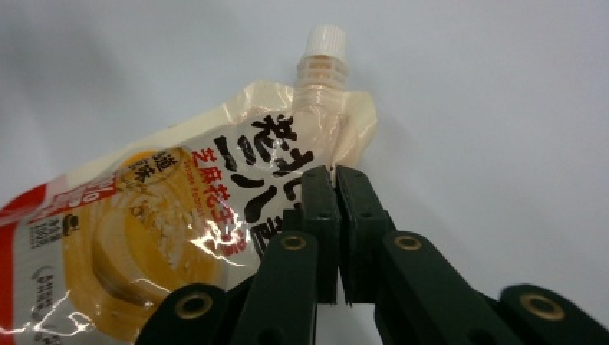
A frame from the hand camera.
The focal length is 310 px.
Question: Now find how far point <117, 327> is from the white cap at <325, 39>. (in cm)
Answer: Around 12.1 centimetres.

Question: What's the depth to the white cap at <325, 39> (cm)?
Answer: Estimated at 11.9 centimetres.

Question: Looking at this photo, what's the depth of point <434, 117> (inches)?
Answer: It's 5.8 inches away.

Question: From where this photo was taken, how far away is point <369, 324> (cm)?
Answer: Around 11.0 centimetres.

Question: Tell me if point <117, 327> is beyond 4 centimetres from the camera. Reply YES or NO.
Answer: YES.

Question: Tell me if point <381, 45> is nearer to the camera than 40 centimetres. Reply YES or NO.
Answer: YES.

